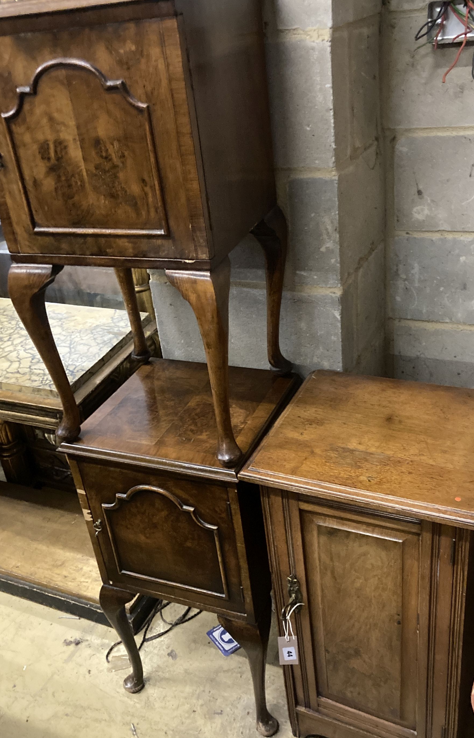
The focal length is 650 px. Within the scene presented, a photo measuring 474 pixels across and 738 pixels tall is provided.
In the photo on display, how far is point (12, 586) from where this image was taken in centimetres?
204

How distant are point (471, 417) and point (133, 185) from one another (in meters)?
0.77

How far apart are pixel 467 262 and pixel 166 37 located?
945 millimetres

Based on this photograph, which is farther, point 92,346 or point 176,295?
point 92,346

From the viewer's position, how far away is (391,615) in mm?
1239

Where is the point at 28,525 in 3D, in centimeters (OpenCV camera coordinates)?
(-71, 54, 222)

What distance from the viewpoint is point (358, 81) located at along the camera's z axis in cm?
139

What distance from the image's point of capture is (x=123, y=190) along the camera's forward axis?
1.10 metres

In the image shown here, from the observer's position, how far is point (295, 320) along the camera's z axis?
1534 millimetres

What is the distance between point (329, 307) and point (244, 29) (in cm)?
59

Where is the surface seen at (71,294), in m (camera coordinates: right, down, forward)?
(-0.60, -0.27, 2.37)

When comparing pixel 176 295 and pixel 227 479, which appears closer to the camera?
pixel 227 479

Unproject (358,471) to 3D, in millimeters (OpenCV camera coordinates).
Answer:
(218, 184, 1163)

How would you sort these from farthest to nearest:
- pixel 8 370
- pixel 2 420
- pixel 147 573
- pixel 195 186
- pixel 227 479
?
1. pixel 2 420
2. pixel 8 370
3. pixel 147 573
4. pixel 227 479
5. pixel 195 186

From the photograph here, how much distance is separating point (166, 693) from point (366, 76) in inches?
62.9

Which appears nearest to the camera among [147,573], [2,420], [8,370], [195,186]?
[195,186]

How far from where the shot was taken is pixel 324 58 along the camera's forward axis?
49.4 inches

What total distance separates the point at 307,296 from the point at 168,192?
0.52m

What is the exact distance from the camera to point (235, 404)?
1469 millimetres

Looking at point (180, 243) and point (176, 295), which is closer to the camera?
point (180, 243)

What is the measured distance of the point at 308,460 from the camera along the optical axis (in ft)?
3.96

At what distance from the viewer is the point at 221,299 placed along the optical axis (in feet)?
3.73

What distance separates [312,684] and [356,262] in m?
0.97
